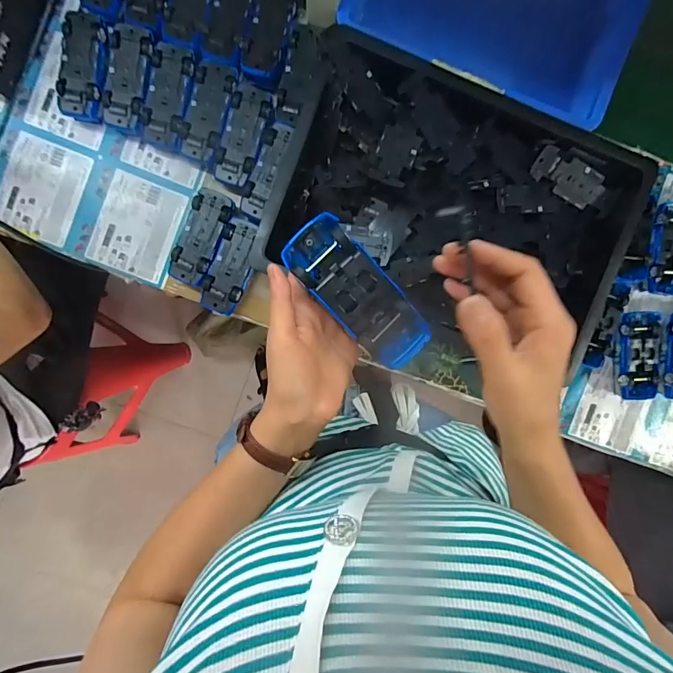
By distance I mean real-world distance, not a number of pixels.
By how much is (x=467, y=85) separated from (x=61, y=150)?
56.9cm

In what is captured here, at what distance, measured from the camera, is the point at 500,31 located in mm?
630

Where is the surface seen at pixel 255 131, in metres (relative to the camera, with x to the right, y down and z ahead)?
(-0.111, -0.279, 0.552)

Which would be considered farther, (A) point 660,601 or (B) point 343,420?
(A) point 660,601

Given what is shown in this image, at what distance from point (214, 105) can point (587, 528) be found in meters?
0.632

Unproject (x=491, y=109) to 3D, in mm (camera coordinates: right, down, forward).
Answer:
(198, -291, 518)

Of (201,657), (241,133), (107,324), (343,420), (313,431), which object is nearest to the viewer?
(201,657)

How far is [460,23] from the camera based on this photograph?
62.3 centimetres

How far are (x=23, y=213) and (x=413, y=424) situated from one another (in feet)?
2.033

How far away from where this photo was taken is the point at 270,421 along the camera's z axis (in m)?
0.294

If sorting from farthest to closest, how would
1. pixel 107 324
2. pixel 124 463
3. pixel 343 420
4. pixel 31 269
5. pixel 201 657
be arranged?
pixel 124 463
pixel 107 324
pixel 31 269
pixel 343 420
pixel 201 657

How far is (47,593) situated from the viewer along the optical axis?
4.681 feet

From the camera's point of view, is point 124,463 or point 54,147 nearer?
point 54,147

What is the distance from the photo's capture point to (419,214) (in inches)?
20.97

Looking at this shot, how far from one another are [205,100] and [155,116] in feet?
0.233

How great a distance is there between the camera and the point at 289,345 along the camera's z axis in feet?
0.938

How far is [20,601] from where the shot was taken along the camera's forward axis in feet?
4.470

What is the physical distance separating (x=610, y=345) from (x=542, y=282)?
1.481 feet

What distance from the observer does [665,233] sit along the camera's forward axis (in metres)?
0.593

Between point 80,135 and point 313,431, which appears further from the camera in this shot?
point 80,135

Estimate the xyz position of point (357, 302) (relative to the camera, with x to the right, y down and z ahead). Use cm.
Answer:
(1.6, -2.6, 31.7)

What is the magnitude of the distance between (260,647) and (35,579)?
5.626 feet

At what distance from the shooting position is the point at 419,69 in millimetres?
507
